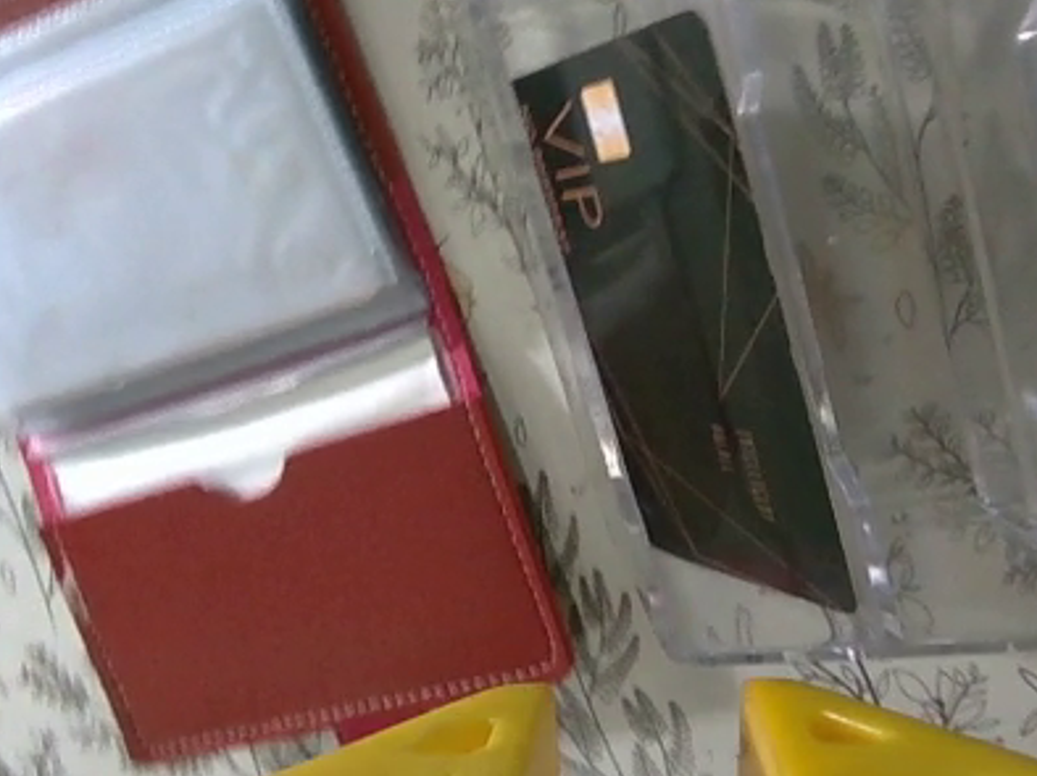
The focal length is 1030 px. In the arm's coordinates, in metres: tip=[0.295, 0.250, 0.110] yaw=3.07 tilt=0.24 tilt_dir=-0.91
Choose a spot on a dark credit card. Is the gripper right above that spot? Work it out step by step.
Dark credit card: at (682, 327)
Where the gripper would land: (712, 457)
Gap right in the picture ≈ -0.004 m
Gap up in the picture ≈ 0.021 m
Picture right, in the arm's axes = (cos(yaw), sin(yaw)) = (cos(3.07), sin(3.07)) = (-0.997, 0.072)
Picture up, in the arm's axes = (-sin(yaw), cos(yaw)) = (-0.072, -0.997)
Move = gap right * picture right + gap up * picture up = -0.004 * (-0.997, 0.072) + 0.021 * (-0.072, -0.997) = (0.002, -0.021) m
New position = tip + move = (0.295, 0.250) + (0.002, -0.021) = (0.297, 0.229) m
Length of the move = sqrt(0.002^2 + (-0.021)^2) = 0.021 m
Lined up (within 0.02 m)? 0.021 >= 0.02, so no
